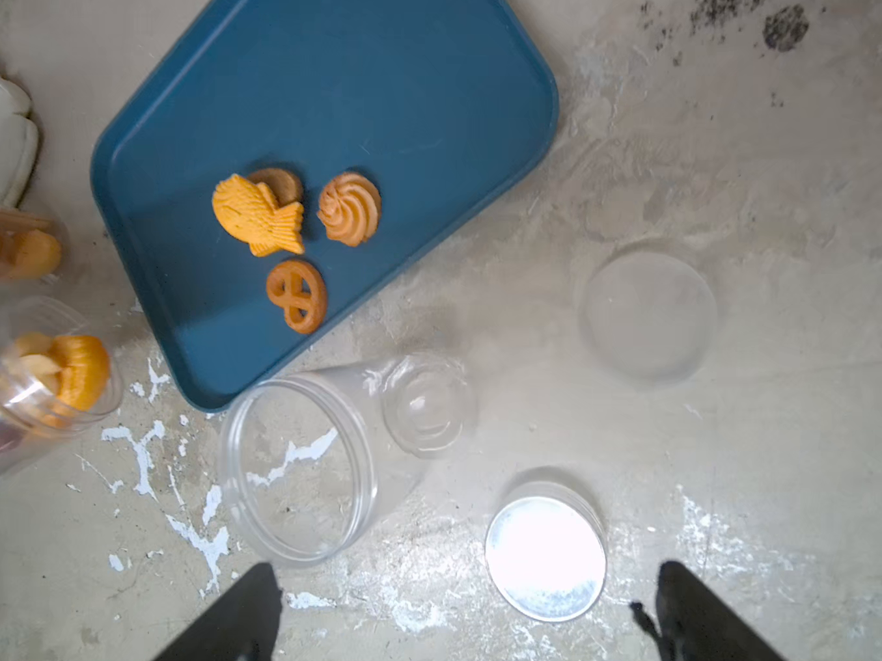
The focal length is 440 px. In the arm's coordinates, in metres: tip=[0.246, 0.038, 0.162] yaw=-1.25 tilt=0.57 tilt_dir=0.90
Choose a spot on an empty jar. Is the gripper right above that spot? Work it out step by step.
Empty jar: pixel (301, 472)
Spot straight below the gripper: (558, 440)
Error right in the image ≈ -0.074 m
Error up in the image ≈ 0.007 m (as if seen from straight overhead; perspective puts the point's pixel below the landing spot)
Image right, in the arm's axes = (cos(yaw), sin(yaw)) = (cos(-1.25), sin(-1.25)) = (0.315, -0.949)
Image up, in the arm's axes = (-sin(yaw), cos(yaw)) = (0.949, 0.315)
Move = error right * image right + error up * image up = -0.074 * (0.315, -0.949) + 0.007 * (0.949, 0.315) = (-0.017, 0.072) m
New position = tip + move = (0.246, 0.038) + (-0.017, 0.072) = (0.229, 0.110) m
Length of the move = sqrt((-0.017)^2 + 0.072^2) = 0.074 m
Lined up (within 0.02 m)? 0.074 >= 0.02, so no
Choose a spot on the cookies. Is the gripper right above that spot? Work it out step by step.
Cookies: pixel (258, 214)
Spot straight below the gripper: (558, 440)
Error right in the image ≈ -0.175 m
Error up in the image ≈ 0.121 m
Image right, in the arm's axes = (cos(yaw), sin(yaw)) = (cos(-1.25), sin(-1.25)) = (0.315, -0.949)
Image up, in the arm's axes = (-sin(yaw), cos(yaw)) = (0.949, 0.315)
Move = error right * image right + error up * image up = -0.175 * (0.315, -0.949) + 0.121 * (0.949, 0.315) = (0.060, 0.204) m
New position = tip + move = (0.246, 0.038) + (0.060, 0.204) = (0.306, 0.242) m
Length of the move = sqrt(0.060^2 + 0.204^2) = 0.213 m
Lined up (within 0.02 m)? 0.213 >= 0.02, so no
